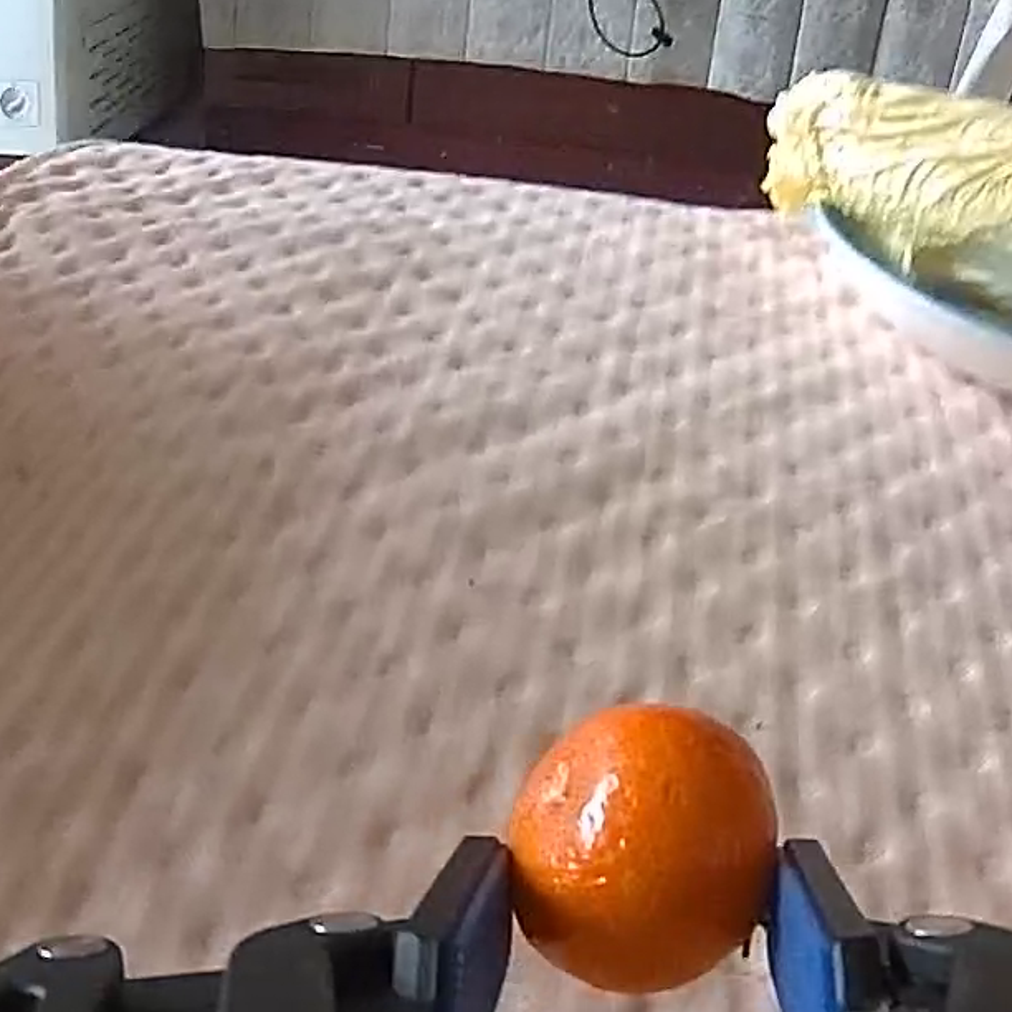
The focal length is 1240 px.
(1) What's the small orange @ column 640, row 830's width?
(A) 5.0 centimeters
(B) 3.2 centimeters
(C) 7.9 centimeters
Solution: (B) 3.2 centimeters
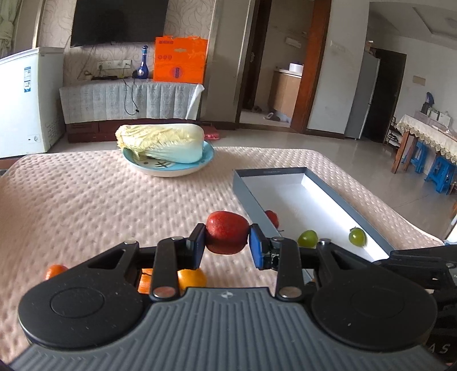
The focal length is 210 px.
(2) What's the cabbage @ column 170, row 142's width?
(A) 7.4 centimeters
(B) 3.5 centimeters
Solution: (A) 7.4 centimeters
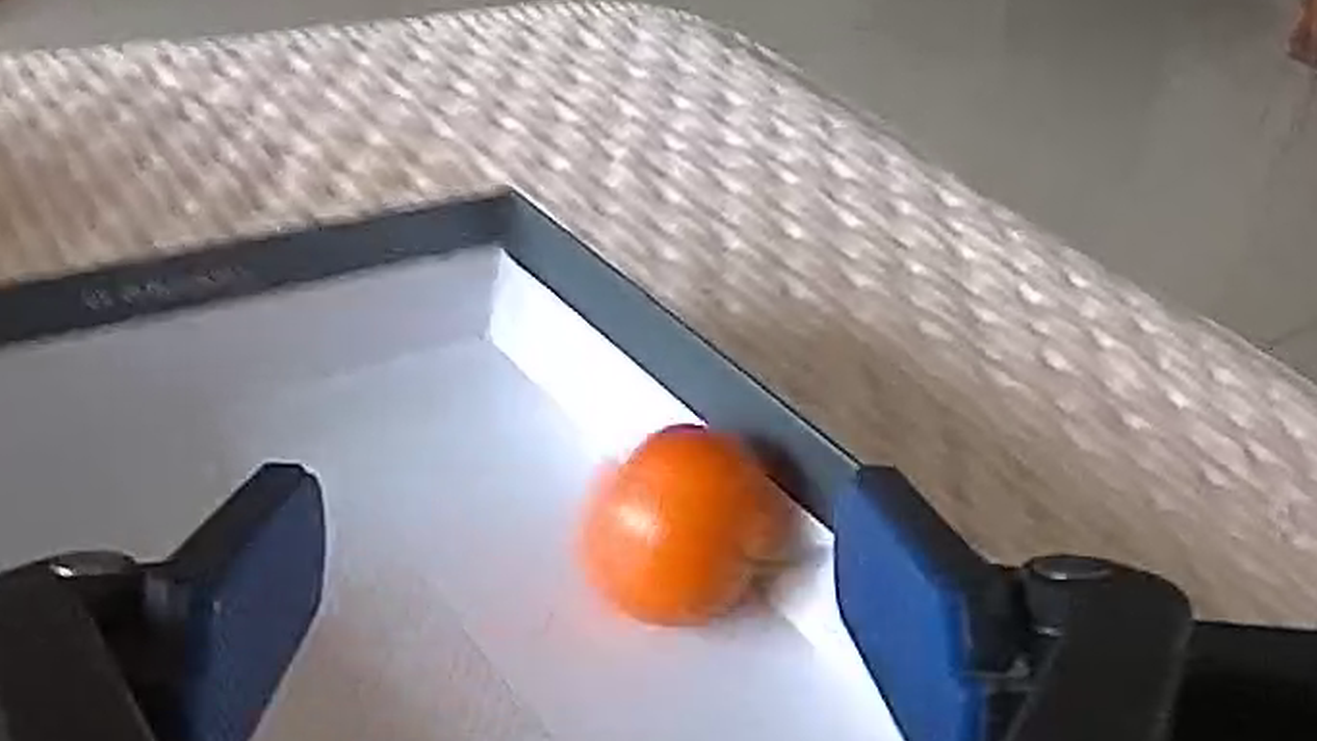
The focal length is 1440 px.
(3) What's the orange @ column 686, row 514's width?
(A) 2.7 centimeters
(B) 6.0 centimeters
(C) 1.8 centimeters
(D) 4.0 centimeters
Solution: (D) 4.0 centimeters
